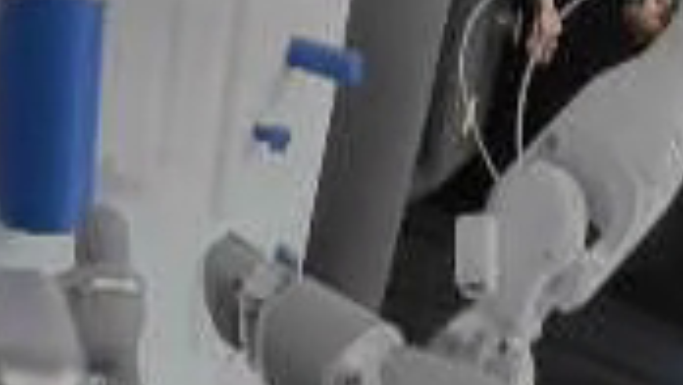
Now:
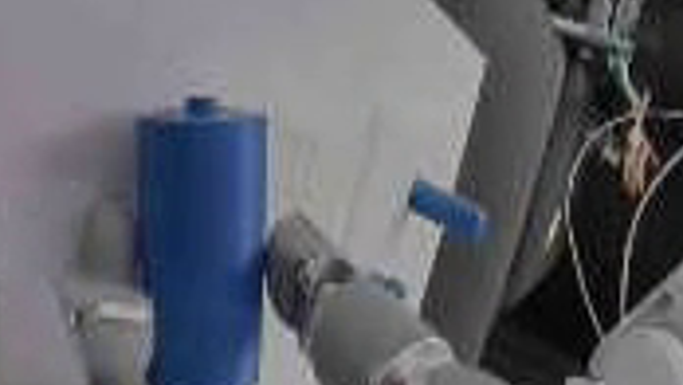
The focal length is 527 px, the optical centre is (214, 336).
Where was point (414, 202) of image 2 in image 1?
[293, 58]
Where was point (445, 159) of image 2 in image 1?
[326, 20]
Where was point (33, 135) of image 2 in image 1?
out of view
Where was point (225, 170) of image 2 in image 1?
[90, 15]
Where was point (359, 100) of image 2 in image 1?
out of view
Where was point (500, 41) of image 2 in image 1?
out of view
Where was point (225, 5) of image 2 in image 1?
out of view
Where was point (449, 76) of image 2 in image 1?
out of view
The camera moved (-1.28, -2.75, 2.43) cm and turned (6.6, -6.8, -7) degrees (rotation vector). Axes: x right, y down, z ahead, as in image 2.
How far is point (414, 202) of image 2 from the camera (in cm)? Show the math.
Match in image 1: (293, 58)
Lens distortion: too large to triangulate
Estimated depth ≈ 26.6 cm
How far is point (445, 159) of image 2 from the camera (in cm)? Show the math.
Match in image 1: (326, 20)
Lens distortion: too large to triangulate
Estimated depth ≈ 30.8 cm
